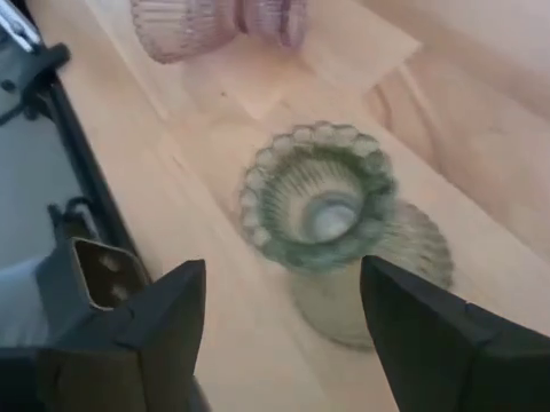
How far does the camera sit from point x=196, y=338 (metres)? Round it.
0.09m
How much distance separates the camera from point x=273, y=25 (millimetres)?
212mm
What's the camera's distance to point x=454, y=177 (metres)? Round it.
0.17m
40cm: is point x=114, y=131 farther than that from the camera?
no
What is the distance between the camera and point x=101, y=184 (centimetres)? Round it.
25cm
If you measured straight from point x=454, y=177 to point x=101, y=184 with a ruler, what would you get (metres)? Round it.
0.22m
